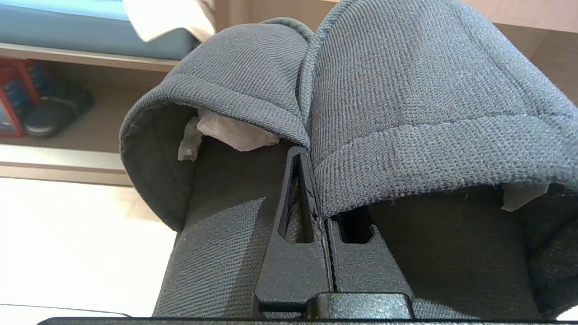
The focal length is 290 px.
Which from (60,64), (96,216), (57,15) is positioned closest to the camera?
(57,15)

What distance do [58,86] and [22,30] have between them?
445 millimetres

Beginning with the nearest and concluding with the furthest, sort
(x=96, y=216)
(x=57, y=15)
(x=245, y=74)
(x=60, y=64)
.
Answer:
(x=245, y=74) < (x=57, y=15) < (x=96, y=216) < (x=60, y=64)

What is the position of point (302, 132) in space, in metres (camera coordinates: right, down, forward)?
(0.006, -0.015, 0.134)

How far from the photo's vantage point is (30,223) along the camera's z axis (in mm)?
796

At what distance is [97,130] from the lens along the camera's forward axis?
982 mm

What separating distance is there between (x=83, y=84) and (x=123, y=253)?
2.473 feet

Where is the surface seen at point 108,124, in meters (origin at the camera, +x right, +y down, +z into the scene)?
(-0.633, -0.137, 1.010)

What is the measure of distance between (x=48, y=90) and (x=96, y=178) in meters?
0.381

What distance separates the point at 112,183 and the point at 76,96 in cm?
37.4

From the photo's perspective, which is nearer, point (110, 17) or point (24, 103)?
point (110, 17)

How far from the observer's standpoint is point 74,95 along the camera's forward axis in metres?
1.016

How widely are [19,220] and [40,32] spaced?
51.8cm

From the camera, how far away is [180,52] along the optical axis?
0.667 metres

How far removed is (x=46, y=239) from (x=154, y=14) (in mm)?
653

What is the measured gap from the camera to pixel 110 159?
2.946 ft

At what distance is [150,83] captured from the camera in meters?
1.159

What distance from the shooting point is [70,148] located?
2.989ft

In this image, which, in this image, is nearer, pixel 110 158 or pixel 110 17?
pixel 110 17

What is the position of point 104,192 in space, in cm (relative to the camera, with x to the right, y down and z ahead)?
(-57.3, 9.1, 89.7)

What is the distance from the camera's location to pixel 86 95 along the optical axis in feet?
3.468

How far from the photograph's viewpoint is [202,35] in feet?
2.203

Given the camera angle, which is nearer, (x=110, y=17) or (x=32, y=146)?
(x=110, y=17)
